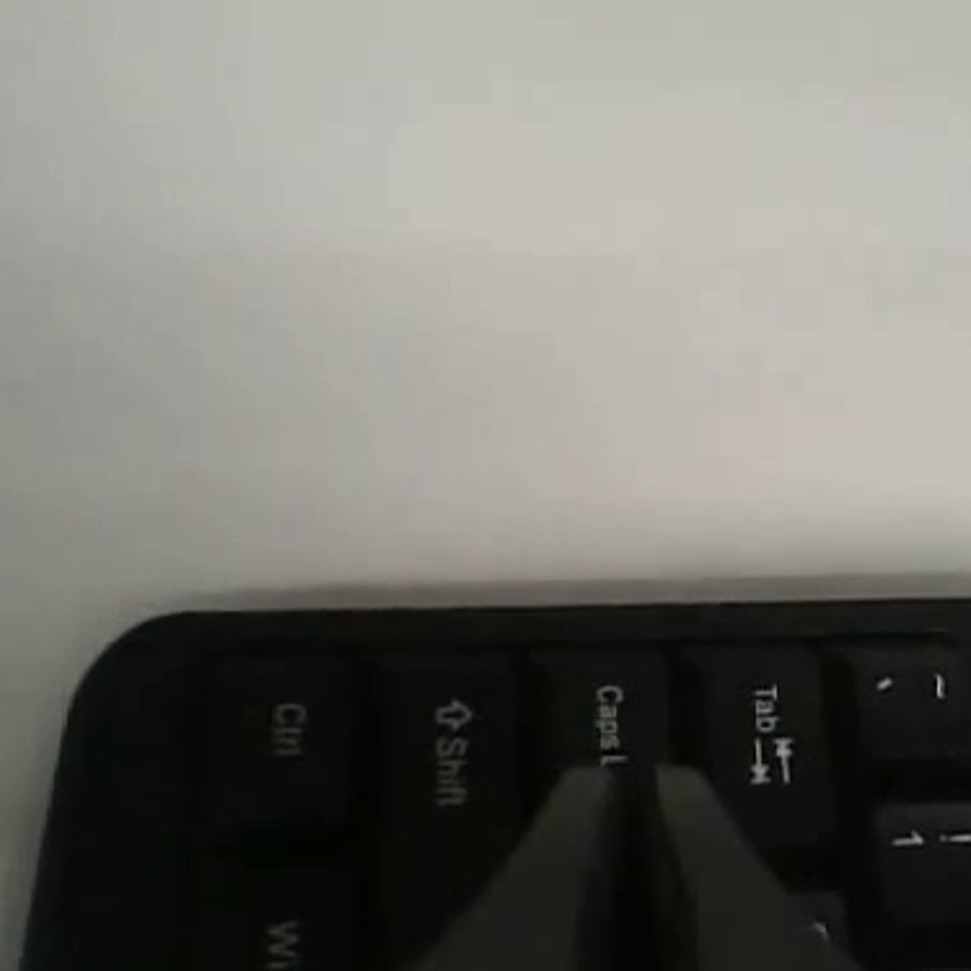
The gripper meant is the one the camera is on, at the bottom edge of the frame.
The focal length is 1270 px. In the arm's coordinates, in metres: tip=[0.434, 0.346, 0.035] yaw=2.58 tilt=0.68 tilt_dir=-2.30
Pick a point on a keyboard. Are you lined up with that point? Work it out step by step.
Keyboard: pixel (291, 791)
Going straight down, the gripper lands at: (572, 939)
Offset right in the picture: about -0.034 m
Offset up in the picture: about 0.015 m
Picture right, in the arm's axes = (cos(yaw), sin(yaw)) = (cos(2.58), sin(2.58)) = (-0.846, 0.533)
Picture up, in the arm's axes = (-sin(yaw), cos(yaw)) = (-0.533, -0.846)
Move = offset right * picture right + offset up * picture up = -0.034 * (-0.846, 0.533) + 0.015 * (-0.533, -0.846) = (0.021, -0.031) m
Goal = tip + move = (0.434, 0.346) + (0.021, -0.031) = (0.455, 0.315) m
Distance to move = sqrt(0.021^2 + (-0.031)^2) = 0.037 m
Lined up (within 0.02 m)? 0.037 >= 0.02, so no
